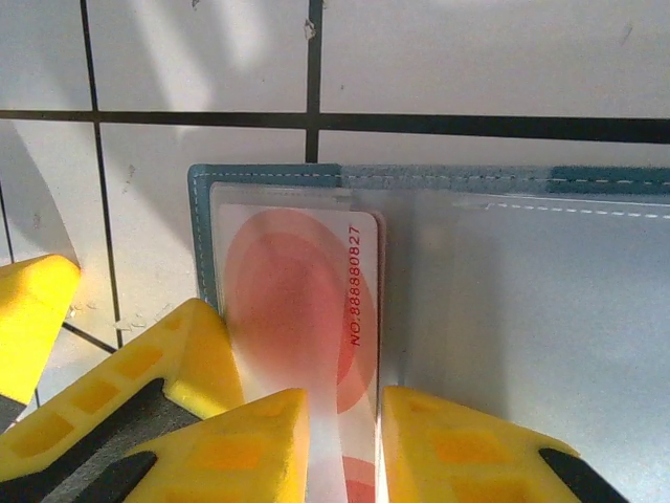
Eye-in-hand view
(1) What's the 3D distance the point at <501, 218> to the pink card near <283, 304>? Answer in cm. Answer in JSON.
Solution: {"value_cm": 5.8}
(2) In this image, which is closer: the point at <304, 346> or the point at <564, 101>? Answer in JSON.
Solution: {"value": "point at <564, 101>"}
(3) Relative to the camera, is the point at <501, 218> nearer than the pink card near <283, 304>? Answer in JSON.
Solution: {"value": true}
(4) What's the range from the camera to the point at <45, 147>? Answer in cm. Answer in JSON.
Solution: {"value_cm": 17.9}
